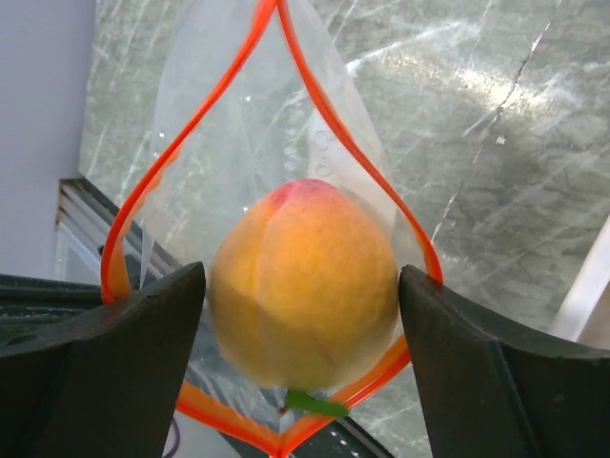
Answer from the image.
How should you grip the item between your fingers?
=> Gently, to avoid bruising it.
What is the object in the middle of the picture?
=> A peach-like fruit.
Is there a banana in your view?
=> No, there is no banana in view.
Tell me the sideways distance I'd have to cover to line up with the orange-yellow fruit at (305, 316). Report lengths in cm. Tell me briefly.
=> Around 0.3 centimetres to the right.
